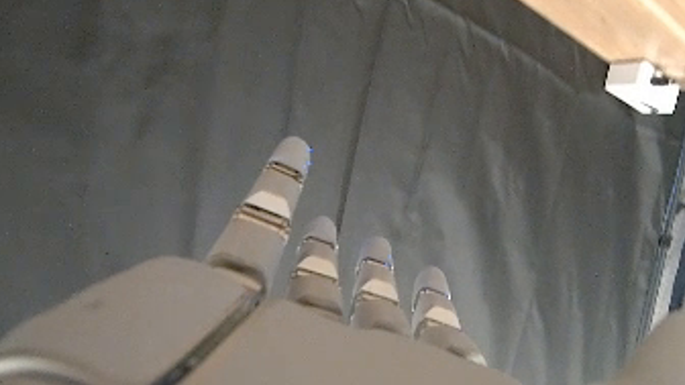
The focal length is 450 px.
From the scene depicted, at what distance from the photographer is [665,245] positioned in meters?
0.90

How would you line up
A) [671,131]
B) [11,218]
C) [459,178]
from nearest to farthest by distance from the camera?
1. [11,218]
2. [459,178]
3. [671,131]

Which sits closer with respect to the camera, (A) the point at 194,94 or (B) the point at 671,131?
(A) the point at 194,94

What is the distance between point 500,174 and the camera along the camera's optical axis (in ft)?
2.31

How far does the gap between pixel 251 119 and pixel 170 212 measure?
0.13 metres

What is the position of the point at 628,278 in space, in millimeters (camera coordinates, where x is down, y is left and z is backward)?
(169, -619, -872)

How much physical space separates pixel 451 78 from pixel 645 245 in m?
0.60

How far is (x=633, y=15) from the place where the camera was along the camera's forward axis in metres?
0.60

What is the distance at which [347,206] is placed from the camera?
616mm

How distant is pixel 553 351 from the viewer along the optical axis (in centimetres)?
80.6

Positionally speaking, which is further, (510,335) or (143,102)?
(510,335)

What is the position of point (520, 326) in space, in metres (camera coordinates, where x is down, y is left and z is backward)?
(0.227, -0.325, -0.766)

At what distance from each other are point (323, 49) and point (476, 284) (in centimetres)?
40.5

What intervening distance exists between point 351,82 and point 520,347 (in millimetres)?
531

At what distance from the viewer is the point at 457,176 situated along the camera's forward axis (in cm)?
67.6

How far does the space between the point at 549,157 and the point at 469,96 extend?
19.8 cm

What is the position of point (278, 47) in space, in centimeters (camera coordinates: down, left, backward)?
(-15.3, 6.7, -56.2)

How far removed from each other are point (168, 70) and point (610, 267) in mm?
834

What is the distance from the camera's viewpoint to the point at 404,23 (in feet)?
2.01

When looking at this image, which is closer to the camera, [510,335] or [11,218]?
[11,218]

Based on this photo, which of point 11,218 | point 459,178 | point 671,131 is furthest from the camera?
point 671,131

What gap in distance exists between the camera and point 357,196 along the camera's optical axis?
619mm

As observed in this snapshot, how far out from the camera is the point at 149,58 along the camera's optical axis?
1.704ft
